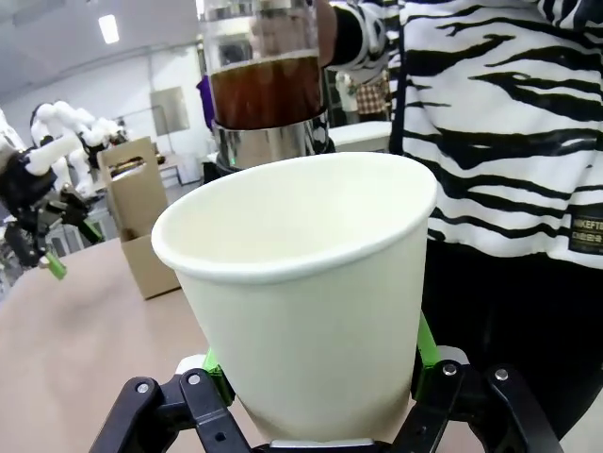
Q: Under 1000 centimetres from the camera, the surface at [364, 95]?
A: Yes.
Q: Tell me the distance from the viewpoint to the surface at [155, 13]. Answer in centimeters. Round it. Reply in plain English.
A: The range from the camera to the surface at [155, 13] is 349 centimetres.
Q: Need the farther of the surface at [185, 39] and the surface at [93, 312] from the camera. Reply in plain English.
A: Checking the surface at [185, 39] against the surface at [93, 312], the farther from the camera turns out to be the surface at [185, 39].
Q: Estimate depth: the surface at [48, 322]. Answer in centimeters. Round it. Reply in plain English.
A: In camera coordinates, the surface at [48, 322] has a depth of 44 centimetres.
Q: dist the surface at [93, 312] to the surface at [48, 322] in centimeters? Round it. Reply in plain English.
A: The actual distance between the surface at [93, 312] and the surface at [48, 322] is close to 10 centimetres.
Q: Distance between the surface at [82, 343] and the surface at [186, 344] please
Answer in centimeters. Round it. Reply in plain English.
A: The actual distance between the surface at [82, 343] and the surface at [186, 344] is close to 17 centimetres.
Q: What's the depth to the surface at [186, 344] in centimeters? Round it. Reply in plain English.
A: In camera coordinates, the surface at [186, 344] has a depth of 36 centimetres.
